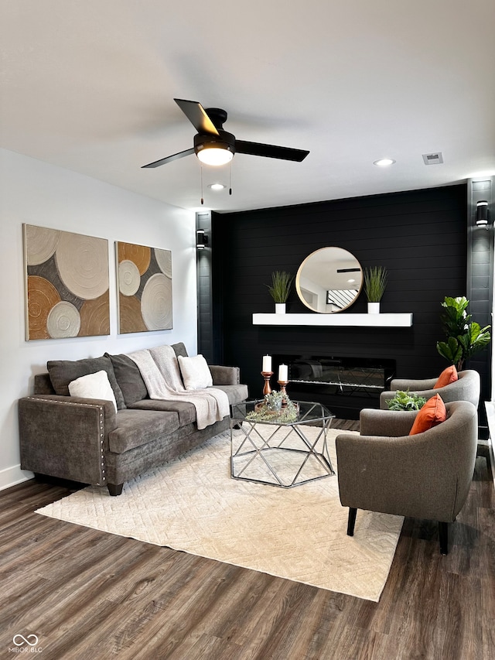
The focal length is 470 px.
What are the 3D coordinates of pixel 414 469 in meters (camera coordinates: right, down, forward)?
(0.90, 0.75, 2.55)

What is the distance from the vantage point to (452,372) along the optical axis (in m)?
3.95

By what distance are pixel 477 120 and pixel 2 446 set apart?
423 centimetres

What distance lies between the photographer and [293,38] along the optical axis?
7.41ft

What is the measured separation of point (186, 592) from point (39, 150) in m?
3.34

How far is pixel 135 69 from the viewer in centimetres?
250

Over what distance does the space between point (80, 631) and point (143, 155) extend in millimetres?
3316

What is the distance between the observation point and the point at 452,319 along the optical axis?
15.3 feet

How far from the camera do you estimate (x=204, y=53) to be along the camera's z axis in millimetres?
2375

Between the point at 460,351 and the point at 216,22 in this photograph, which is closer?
the point at 216,22

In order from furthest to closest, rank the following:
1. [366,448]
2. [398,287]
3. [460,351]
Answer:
[398,287] > [460,351] > [366,448]

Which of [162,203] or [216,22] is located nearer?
[216,22]

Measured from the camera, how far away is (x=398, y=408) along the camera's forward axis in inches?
136

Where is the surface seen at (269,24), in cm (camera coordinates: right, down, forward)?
(10, -138, 214)

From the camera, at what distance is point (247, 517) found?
10.1 ft

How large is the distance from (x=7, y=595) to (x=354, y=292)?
4498 millimetres

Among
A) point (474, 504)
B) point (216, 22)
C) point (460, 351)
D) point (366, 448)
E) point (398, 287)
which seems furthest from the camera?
point (398, 287)

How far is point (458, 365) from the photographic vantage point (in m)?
4.68

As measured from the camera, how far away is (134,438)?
136 inches

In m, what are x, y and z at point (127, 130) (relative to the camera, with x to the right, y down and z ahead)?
(-0.85, -1.41, 3.36)

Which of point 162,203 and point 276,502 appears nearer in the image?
point 276,502

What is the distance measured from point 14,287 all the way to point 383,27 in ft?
10.3

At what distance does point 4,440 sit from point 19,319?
3.14 ft
